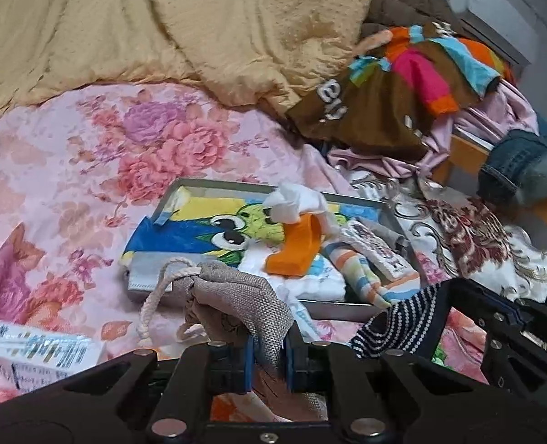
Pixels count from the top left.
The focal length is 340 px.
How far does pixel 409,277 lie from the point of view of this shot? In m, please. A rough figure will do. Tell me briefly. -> Seen from the camera, pixel 409,277 lies at a depth of 0.37 m.
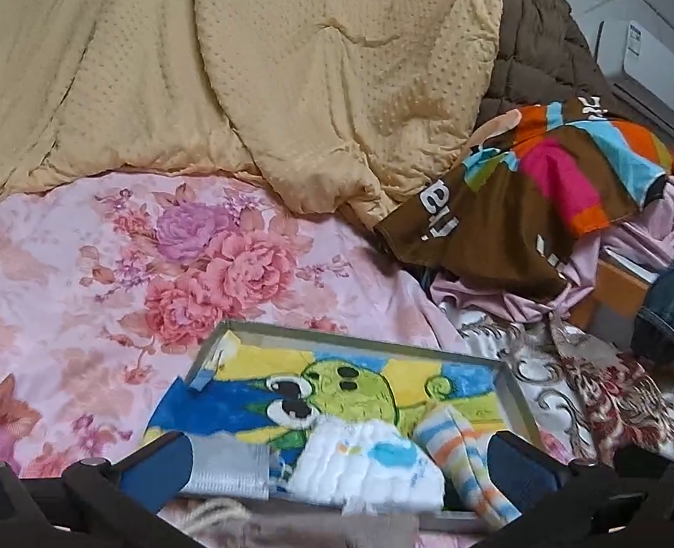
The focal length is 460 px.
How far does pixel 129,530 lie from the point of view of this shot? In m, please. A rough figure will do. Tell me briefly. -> Seen from the camera, pixel 129,530 lies at a depth of 0.06 m.
